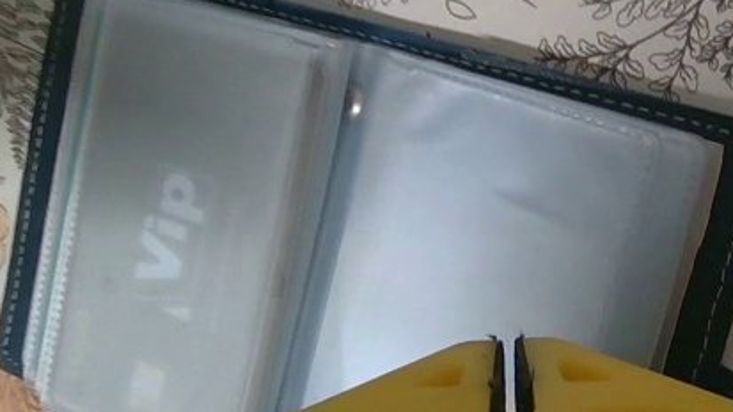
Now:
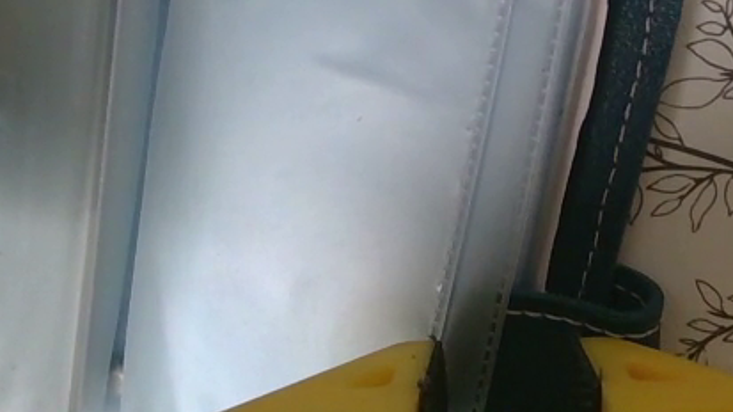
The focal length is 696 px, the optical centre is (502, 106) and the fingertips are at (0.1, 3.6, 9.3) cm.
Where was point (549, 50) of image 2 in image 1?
[683, 203]
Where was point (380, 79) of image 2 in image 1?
[542, 212]
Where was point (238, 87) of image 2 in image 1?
[423, 209]
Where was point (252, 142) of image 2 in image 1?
[431, 254]
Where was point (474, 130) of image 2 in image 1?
[617, 261]
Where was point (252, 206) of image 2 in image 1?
[427, 307]
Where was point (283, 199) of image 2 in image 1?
[454, 303]
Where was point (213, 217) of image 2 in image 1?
[390, 313]
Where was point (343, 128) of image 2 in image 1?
[508, 249]
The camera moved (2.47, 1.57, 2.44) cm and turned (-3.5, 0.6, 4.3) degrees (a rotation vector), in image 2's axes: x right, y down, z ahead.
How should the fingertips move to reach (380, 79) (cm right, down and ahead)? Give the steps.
Match in image 1: (542, 212)
Lens distortion: small
With the camera's turn undone = (542, 212) rotated by (3.5, -0.6, -4.3) degrees = (541, 166)
Disparity in x = 541 - 380 = 161 px
Pixels from centre = 541 - 502 = 39 px
Depth = (focal length * move right - pixels from centre * move ahead) / disparity = (696 * 2.47 - 39 * 2.44) / 161 = (1719.12 - 95.16) / 161 = 1623.96 / 161 = 10.1 cm
Right of the camera = (x - centre x) * depth / focal length = (380 - 502) * 10.1 / 696 = -1.8 cm
Down from the camera = (y - centre y) * depth / focal length = (79 - 106) * 10.1 / 696 = -0.4 cm
Offset = (right, down, depth) - fingertips = (-1.8, -0.4, 10.1) - (0.1, 3.6, 9.3) = (-1.9, -4.0, 0.8) cm
If I closed now, would that point be between the fingertips? no
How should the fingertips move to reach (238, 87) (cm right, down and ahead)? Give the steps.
Match in image 1: (423, 209)
Lens distortion: small
With the camera's turn undone = (423, 209) rotated by (3.5, -0.6, -4.3) degrees = (423, 172)
Disparity in x = 423 - 238 = 185 px
Pixels from centre = 423 - 502 = -79 px
Depth = (focal length * move right - pixels from centre * move ahead) / disparity = (696 * 2.47 - (-79) * 2.44) / 185 = (1719.12 - (-192.76)) / 185 = 1911.88 / 185 = 10.3 cm
Right of the camera = (x - centre x) * depth / focal length = (238 - 502) * 10.3 / 696 = -3.9 cm
Down from the camera = (y - centre y) * depth / focal length = (87 - 106) * 10.3 / 696 = -0.3 cm
Offset = (right, down, depth) - fingertips = (-3.9, -0.3, 10.3) - (0.1, 3.6, 9.3) = (-4.0, -3.9, 1.0) cm
If I closed now, would that point be between the fingertips? no
